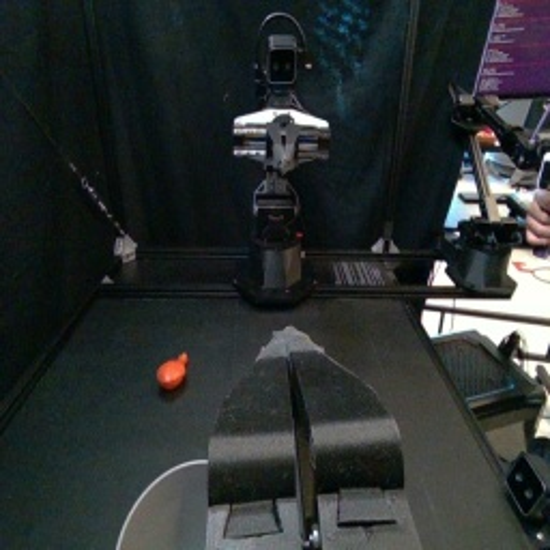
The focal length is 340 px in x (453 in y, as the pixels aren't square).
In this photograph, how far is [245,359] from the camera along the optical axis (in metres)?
0.638

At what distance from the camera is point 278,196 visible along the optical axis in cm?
75.3

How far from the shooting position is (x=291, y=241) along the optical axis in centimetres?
79.0
